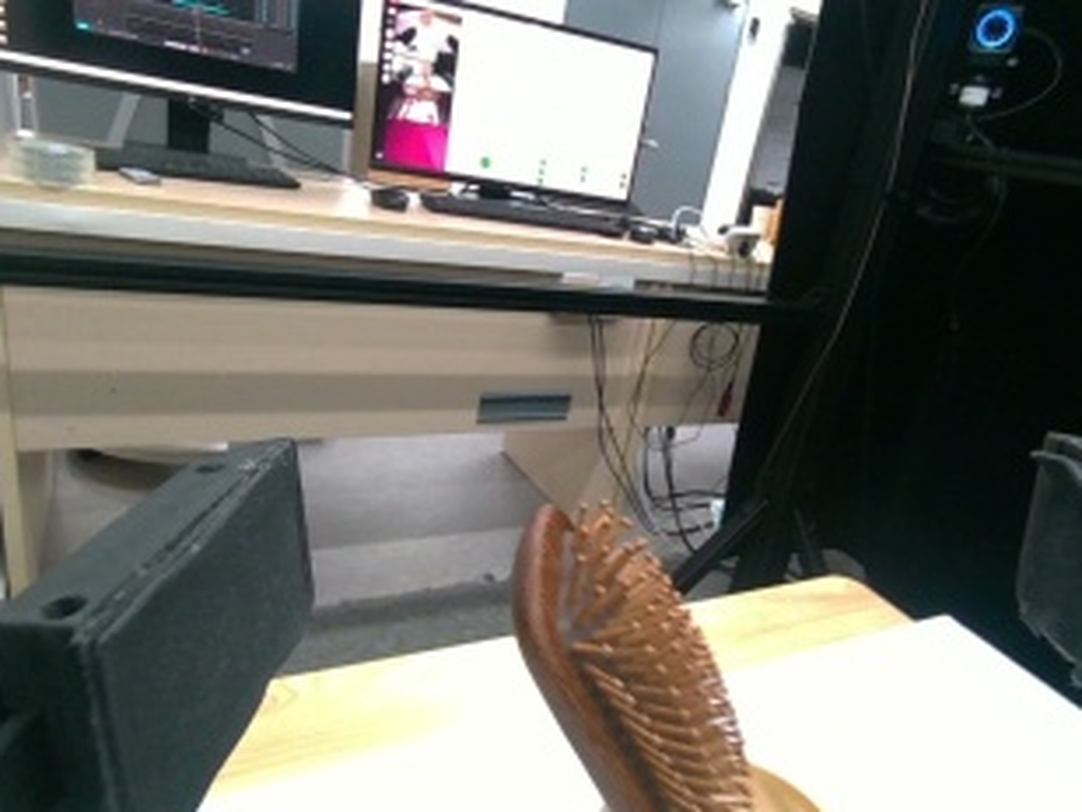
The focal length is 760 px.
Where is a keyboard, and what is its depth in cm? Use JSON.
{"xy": [166, 162], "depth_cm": 138.3}
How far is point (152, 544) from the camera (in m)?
0.068
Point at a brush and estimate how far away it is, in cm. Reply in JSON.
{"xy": [614, 649], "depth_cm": 20.6}
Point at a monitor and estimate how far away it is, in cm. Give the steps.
Location: (512, 96)
Opposite edges: (381, 83), (644, 127)
Size in pixels = sqrt((644 - 381)**2 + (127 - 83)**2) = 267 px
Physical size ~ 60.7 cm
Depth = focal length * physical size / size in pixels = 760 * 60.7 / 267 = 172.8 cm
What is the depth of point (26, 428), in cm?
120.1
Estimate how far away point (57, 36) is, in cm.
132.1
